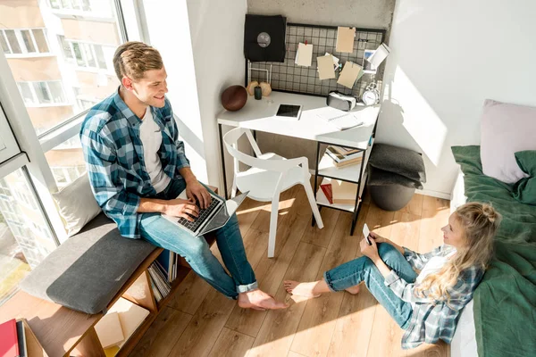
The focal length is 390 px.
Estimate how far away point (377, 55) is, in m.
2.303
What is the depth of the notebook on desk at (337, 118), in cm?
230.7
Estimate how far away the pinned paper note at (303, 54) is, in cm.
245.9
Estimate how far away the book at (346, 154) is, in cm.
232.4
